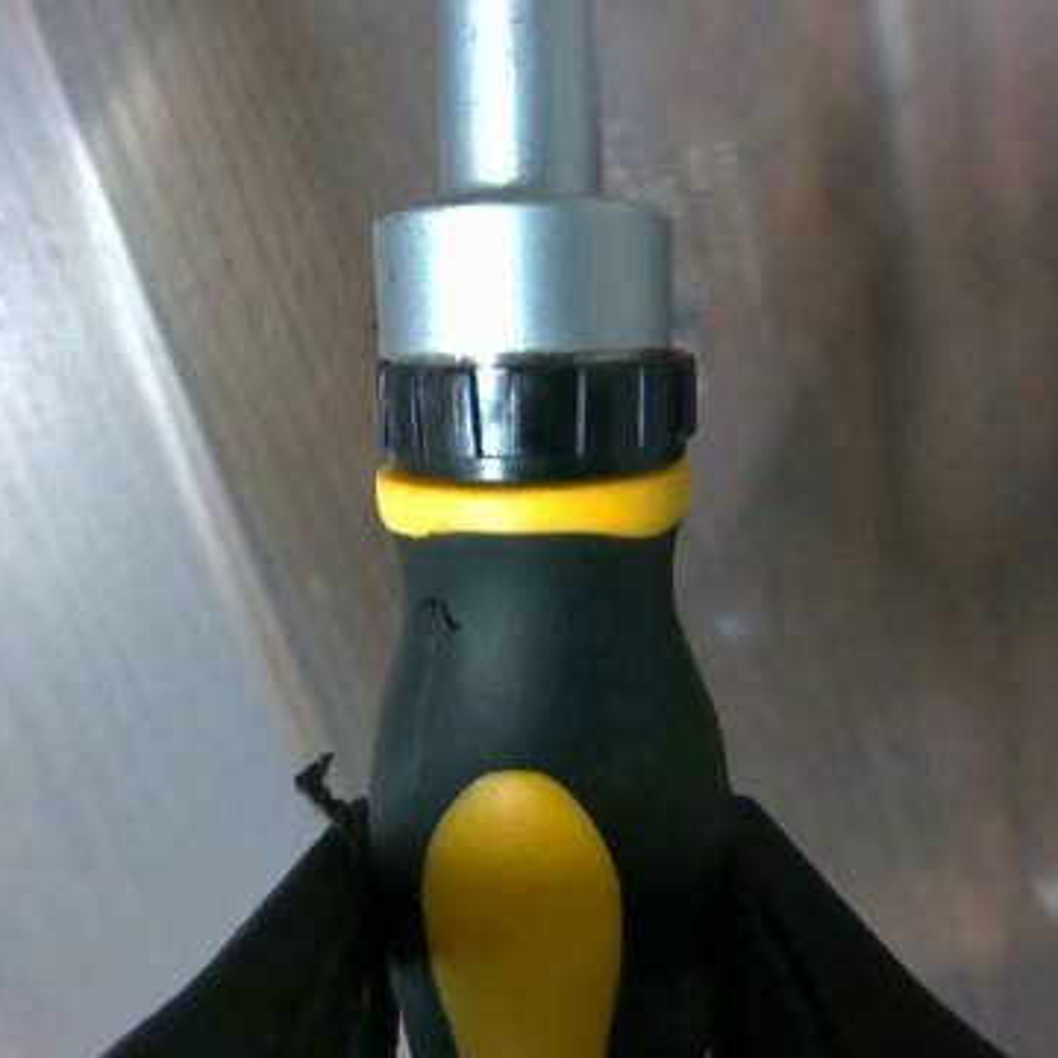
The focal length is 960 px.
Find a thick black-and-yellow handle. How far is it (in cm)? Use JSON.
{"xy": [553, 797], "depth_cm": 7.5}
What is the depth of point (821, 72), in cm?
14.8
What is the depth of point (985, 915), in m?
0.187
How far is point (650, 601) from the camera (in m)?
0.080
